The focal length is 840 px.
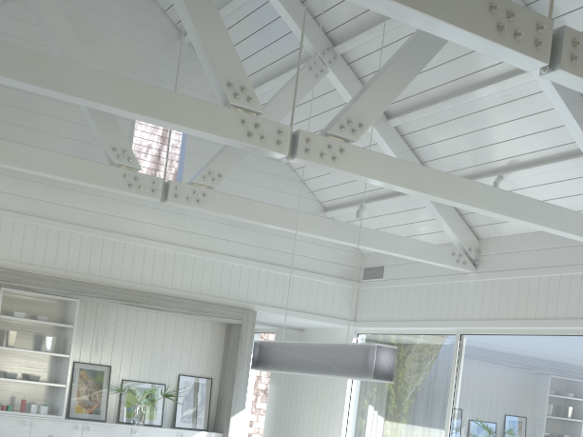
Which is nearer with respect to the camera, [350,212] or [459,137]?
[459,137]

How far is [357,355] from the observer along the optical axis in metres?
6.50

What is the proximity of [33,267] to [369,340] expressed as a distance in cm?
469

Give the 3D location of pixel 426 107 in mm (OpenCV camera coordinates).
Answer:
(1373, -1110, 9017)

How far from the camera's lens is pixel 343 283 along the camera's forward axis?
11.8m

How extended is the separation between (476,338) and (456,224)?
135 cm

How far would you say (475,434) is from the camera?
949cm

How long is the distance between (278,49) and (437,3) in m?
6.30

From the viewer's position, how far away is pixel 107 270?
10068mm

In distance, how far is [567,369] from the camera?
8647mm

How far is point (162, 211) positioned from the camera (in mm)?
10525

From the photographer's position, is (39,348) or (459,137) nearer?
(459,137)

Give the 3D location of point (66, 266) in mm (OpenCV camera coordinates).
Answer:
(-2658, 547, 9803)

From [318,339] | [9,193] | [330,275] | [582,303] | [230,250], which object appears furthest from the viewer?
[318,339]

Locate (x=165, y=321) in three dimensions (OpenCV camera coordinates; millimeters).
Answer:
(-1625, 1316, 10752)

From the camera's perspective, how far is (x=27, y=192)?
967cm

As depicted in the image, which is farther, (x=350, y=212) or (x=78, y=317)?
(x=350, y=212)

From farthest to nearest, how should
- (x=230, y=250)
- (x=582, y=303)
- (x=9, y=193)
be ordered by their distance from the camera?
1. (x=230, y=250)
2. (x=9, y=193)
3. (x=582, y=303)

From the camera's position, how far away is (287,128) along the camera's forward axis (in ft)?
20.1

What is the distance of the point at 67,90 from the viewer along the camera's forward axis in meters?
5.30

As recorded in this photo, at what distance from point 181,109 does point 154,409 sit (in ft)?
19.1

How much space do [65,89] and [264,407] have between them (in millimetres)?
10483

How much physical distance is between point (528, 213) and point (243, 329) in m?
4.64
